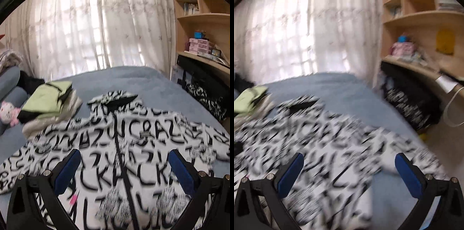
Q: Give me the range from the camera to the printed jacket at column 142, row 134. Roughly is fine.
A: It's 411 mm away.
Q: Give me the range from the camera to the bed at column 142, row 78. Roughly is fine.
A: It's 871 mm away.
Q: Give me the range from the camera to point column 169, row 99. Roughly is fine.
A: It's 586 mm away.
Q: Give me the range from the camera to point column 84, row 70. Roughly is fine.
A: It's 1287 mm away.
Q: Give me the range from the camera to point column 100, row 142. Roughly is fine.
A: It's 400 mm away.
